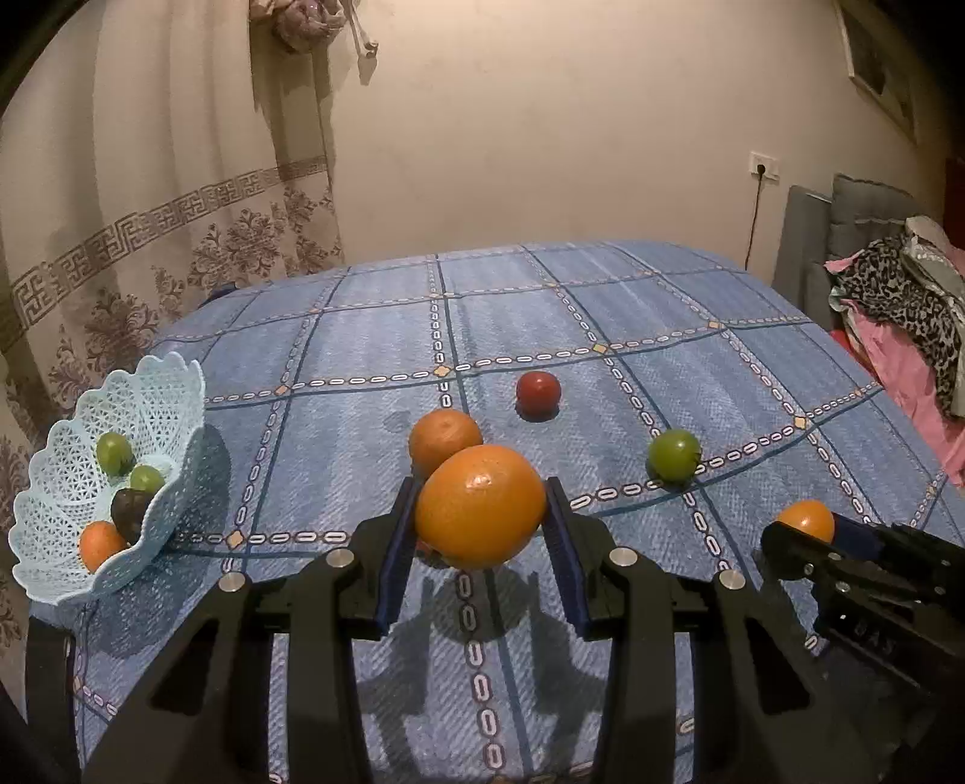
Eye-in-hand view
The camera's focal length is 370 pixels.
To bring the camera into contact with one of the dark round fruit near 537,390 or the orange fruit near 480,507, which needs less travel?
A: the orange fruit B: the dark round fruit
A
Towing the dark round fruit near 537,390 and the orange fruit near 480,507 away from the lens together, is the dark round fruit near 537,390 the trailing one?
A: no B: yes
A
